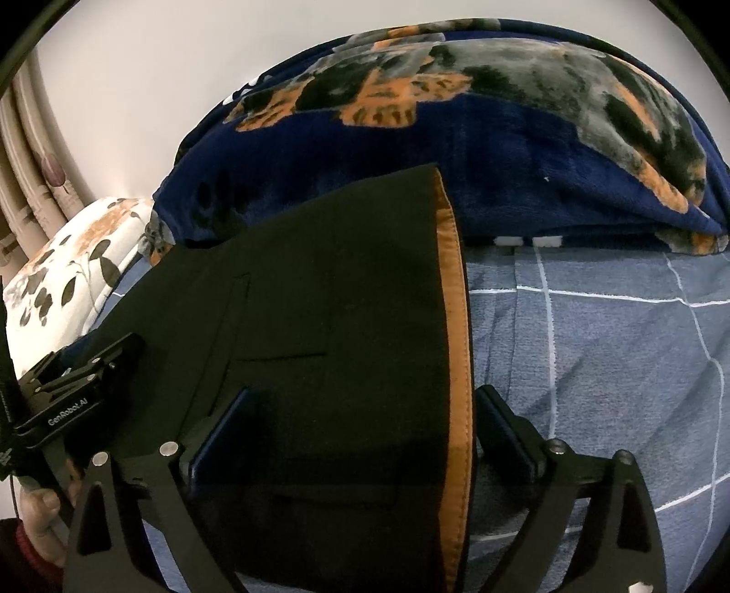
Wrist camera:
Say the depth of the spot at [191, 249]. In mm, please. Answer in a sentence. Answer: In camera coordinates, the spot at [191, 249] has a depth of 237 millimetres.
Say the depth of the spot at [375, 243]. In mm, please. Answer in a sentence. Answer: In camera coordinates, the spot at [375, 243] has a depth of 109 millimetres.
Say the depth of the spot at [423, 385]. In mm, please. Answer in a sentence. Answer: In camera coordinates, the spot at [423, 385] has a depth of 78 millimetres.
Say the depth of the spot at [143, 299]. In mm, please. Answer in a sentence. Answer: In camera coordinates, the spot at [143, 299] has a depth of 194 millimetres.
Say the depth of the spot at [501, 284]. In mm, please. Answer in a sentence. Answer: In camera coordinates, the spot at [501, 284] has a depth of 144 millimetres.
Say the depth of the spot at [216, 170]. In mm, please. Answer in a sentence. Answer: In camera coordinates, the spot at [216, 170] has a depth of 185 millimetres.
